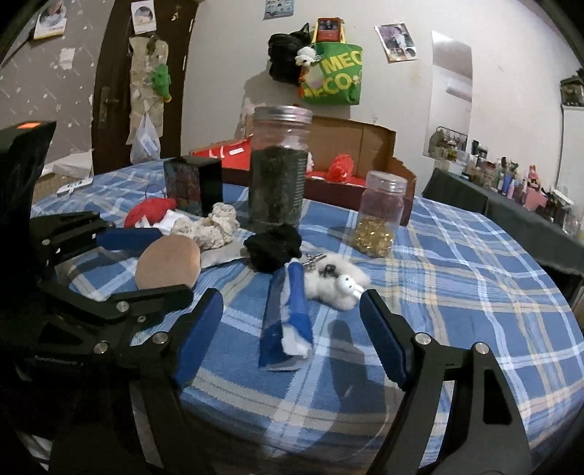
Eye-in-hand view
Which is at less depth: the spot at [158, 263] or the spot at [436, 257]?
=> spot at [158, 263]
What distance separates the spot at [283, 95] from the spot at [436, 257] (mm)? Leave out the unit.
=> 1386
Compared with the spot at [283, 95], is the spot at [383, 65] closer to the camera? Write 1 for yes and 0 for no.
=> 1
